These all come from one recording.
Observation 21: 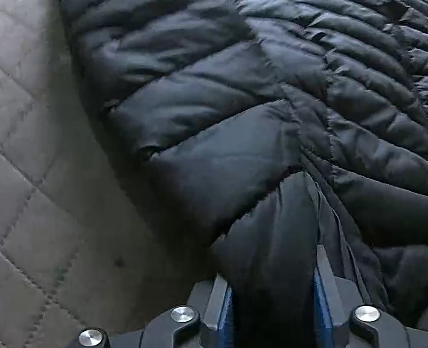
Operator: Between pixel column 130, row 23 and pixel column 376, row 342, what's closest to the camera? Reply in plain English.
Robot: pixel column 376, row 342
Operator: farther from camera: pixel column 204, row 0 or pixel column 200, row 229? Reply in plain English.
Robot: Pixel column 204, row 0 is further.
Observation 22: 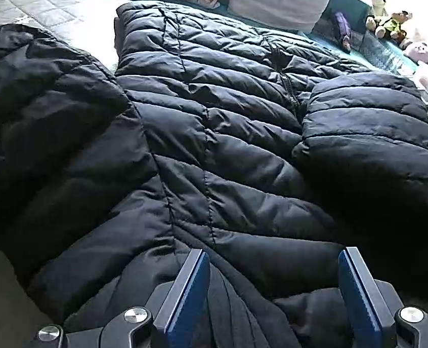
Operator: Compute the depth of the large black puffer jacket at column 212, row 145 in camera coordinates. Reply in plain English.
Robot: Looks like 243mm.
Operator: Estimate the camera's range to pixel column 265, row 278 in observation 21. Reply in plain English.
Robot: The depth is 96mm.
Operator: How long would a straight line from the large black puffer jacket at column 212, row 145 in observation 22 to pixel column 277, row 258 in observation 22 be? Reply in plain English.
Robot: That's roughly 100mm.
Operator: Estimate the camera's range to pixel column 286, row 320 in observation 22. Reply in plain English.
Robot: About 172mm.
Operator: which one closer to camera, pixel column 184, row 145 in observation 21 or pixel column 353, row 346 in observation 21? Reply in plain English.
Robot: Should be pixel column 353, row 346 in observation 21.
